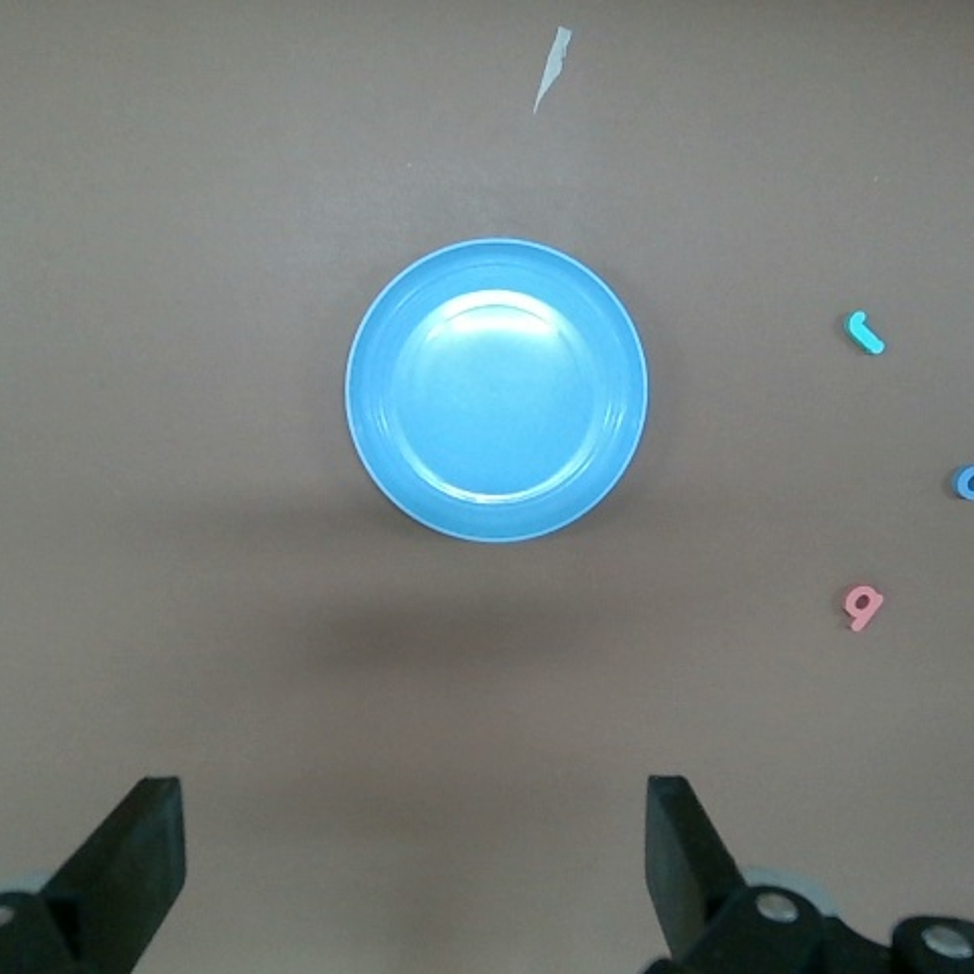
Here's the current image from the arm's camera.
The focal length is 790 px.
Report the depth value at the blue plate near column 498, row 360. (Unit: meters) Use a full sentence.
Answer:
The depth of the blue plate near column 498, row 360 is 0.53 m.
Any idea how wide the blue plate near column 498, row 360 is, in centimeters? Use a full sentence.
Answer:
The width across the blue plate near column 498, row 360 works out to 20 cm.
